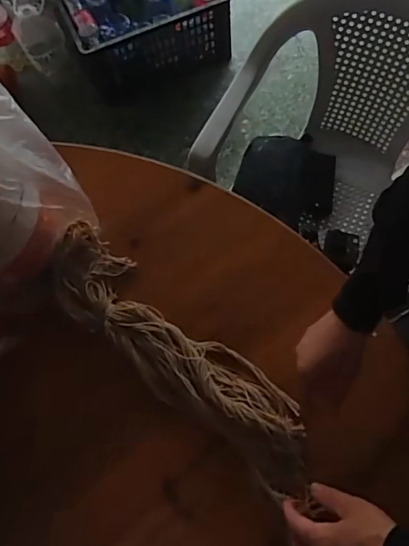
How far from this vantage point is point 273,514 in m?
0.574

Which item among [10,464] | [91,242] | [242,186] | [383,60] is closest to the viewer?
[10,464]

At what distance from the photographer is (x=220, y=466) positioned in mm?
588

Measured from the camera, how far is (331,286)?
2.107ft

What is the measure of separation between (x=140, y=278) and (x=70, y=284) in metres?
0.089

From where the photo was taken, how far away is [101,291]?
2.059ft

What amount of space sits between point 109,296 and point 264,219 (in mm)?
239

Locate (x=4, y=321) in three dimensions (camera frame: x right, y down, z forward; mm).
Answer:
(-245, 54, 610)

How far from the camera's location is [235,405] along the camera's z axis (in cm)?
58.1

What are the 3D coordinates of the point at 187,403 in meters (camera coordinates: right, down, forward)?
(-0.019, 0.154, 0.597)

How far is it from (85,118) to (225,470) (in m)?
1.344

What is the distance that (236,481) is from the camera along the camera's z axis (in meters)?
0.584

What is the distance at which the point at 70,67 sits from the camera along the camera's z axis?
57.00 inches

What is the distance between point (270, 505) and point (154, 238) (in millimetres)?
360

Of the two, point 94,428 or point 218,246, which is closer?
point 94,428

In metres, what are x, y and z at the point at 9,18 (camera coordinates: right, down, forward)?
(-0.634, -0.825, 1.441)

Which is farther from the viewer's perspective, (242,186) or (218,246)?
(242,186)

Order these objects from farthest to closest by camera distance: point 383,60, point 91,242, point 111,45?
point 111,45
point 383,60
point 91,242

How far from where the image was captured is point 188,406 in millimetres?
596

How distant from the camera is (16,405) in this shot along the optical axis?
0.585 metres

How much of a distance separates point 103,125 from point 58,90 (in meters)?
0.181

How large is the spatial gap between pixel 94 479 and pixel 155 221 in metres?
0.323

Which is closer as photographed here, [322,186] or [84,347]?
[84,347]
